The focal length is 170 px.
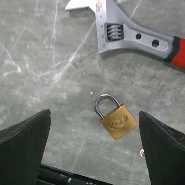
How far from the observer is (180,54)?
186 mm

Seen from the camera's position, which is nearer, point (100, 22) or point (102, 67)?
point (100, 22)

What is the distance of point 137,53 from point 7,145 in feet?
0.56

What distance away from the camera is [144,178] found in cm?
23.6

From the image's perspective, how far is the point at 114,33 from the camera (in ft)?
0.62

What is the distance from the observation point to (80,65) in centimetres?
21.2

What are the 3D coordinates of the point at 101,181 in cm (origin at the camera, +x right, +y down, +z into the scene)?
(1.2, 12.6, 24.3)

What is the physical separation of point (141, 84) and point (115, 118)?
0.171 ft

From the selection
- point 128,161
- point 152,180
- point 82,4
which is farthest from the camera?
point 128,161

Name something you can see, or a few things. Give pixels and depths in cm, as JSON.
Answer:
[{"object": "red-handled adjustable wrench", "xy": [180, 49], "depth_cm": 18.5}, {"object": "brass padlock", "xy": [118, 122], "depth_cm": 21.1}]

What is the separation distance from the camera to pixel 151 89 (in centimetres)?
21.2

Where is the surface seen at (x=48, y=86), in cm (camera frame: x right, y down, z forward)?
(-5.5, -0.7, 22.1)

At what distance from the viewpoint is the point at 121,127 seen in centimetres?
21.2

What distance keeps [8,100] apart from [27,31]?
9.1 centimetres

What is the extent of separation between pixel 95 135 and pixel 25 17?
0.17 metres

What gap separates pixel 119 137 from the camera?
22.7 cm

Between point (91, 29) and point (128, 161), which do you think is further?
point (128, 161)

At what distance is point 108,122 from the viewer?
0.21 meters
